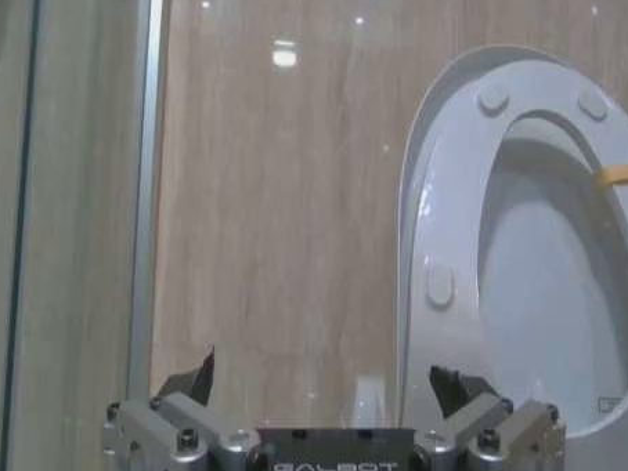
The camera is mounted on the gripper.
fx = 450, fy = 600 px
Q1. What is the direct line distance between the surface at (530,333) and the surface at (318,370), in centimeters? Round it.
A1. 38 centimeters

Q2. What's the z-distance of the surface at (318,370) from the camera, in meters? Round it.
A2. 0.84 meters

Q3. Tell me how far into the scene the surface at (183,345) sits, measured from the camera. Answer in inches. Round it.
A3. 32 inches

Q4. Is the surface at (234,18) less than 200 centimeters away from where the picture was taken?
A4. Yes

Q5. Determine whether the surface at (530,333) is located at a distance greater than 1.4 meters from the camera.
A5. No

